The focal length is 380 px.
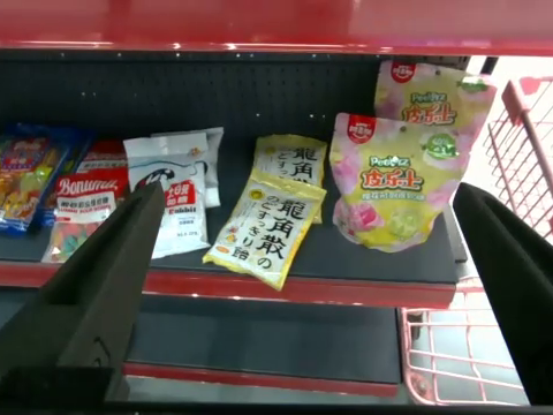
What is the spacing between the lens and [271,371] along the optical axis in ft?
2.796

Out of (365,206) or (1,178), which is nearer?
(365,206)

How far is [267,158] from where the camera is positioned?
0.674 m

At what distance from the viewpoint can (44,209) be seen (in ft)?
2.091

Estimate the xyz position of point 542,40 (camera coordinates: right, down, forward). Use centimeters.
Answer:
(16.6, -10.4, 23.7)

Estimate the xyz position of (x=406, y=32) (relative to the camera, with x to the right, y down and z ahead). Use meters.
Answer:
(0.082, -0.110, 0.240)

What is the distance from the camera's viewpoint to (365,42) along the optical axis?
245 millimetres

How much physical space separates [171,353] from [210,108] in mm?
568

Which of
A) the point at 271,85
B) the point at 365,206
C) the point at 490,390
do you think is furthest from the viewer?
the point at 490,390

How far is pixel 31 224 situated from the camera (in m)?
0.620

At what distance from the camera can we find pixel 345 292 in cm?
56.8

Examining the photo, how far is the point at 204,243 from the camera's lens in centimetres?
58.4

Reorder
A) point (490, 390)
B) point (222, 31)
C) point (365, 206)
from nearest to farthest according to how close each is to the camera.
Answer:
1. point (222, 31)
2. point (365, 206)
3. point (490, 390)

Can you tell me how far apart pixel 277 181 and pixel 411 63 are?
273 millimetres

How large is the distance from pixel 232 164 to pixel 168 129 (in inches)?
5.80

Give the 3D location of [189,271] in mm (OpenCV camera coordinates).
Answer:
(-130, 96, 566)

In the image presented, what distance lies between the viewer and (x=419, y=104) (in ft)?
1.847

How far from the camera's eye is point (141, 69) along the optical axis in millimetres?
630

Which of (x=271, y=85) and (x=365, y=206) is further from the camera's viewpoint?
(x=271, y=85)

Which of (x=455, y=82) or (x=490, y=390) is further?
(x=490, y=390)

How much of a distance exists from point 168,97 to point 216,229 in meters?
0.256

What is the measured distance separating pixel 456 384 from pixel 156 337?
70.0 cm

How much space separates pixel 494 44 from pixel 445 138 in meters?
0.233
